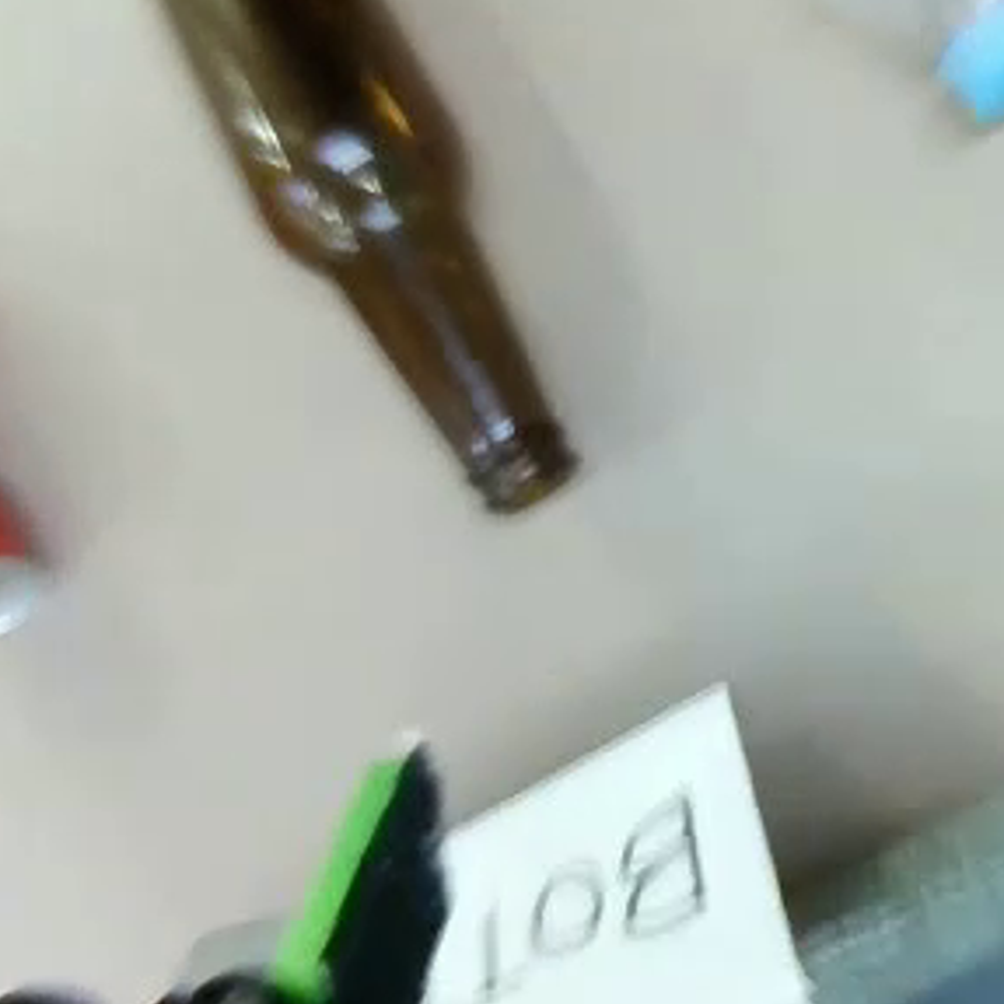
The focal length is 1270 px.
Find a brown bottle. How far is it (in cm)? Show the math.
Pixel: (341, 141)
Opposite edges: (269, 229), (457, 135)
Size in the image = √((457 - 269)² + (229 - 135)²) = 210 px
Actual size ≈ 5.1 cm
Depth = focal length × actual size / size in the image = 1270 × 5.1 / 210 = 30.8 cm
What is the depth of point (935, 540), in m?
0.305
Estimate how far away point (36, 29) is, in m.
0.350
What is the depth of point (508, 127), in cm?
32.4
